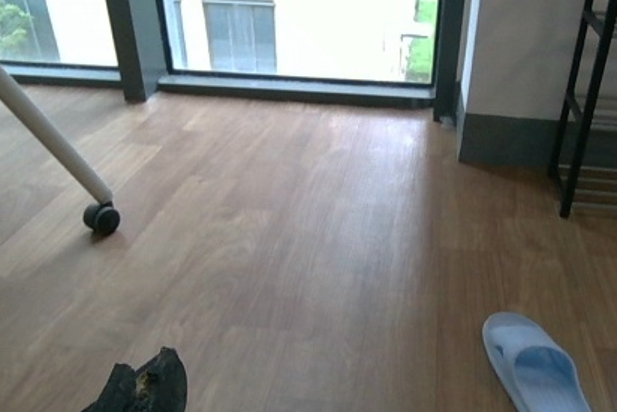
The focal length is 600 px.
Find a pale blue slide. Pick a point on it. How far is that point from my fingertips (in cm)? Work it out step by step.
Where the fingertips would meet: pixel (421, 371), depth ≈ 10.2 cm
Pale blue slide: pixel (535, 370), depth ≈ 76.0 cm
Forward = object depth - fingertip depth = 76.0 - 10.2 = 65.8 cm
Right of the fingertips ≈ 20.3 cm
Down from the fingertips ≈ 13.8 cm
Straight-line distance = √(forward² + right² + down²) = √(65.8² + 20.3² + 13.8²) = 70.2 cm
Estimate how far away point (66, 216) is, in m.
1.087
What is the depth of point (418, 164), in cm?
130.4
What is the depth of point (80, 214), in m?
1.095
